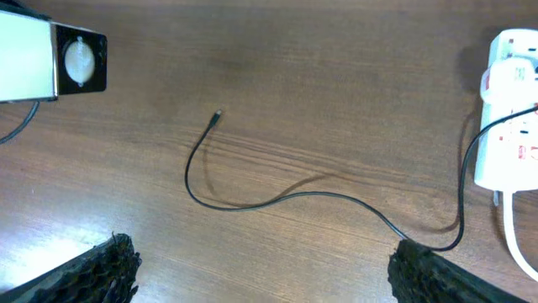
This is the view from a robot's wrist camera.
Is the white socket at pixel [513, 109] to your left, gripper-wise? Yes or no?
no

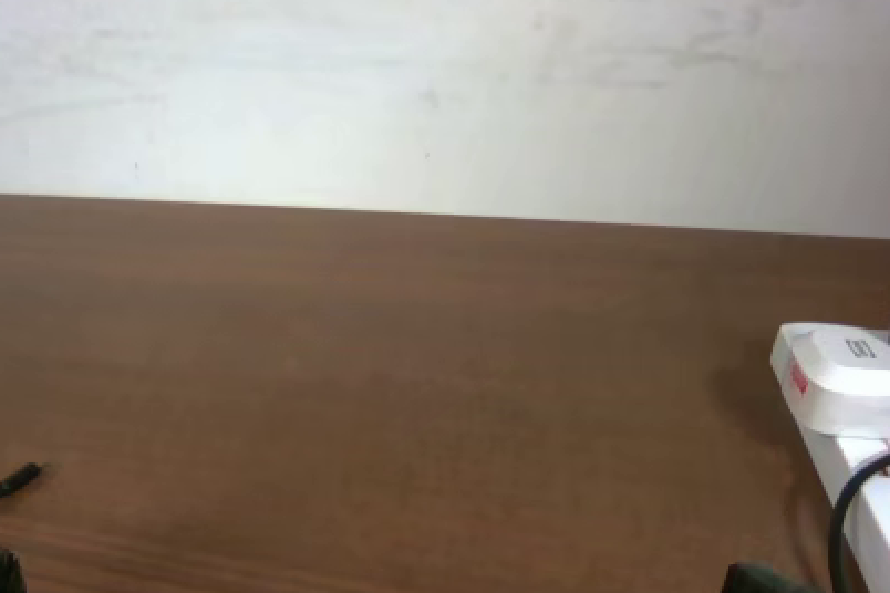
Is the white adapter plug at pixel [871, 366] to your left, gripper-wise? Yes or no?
no

